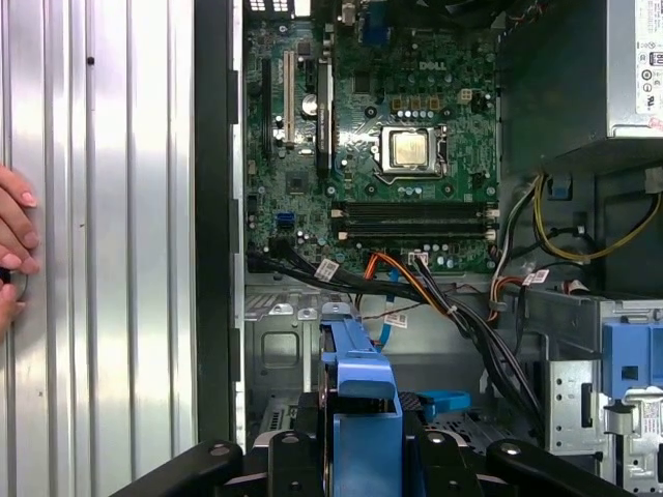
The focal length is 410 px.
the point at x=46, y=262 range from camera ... 40.5 centimeters.
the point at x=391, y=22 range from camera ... 36.5 centimeters.
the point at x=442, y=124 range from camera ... 40.2 centimeters.
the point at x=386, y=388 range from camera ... 12.6 centimeters.
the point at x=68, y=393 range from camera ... 40.7 centimeters.
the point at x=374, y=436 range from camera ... 12.4 centimeters.
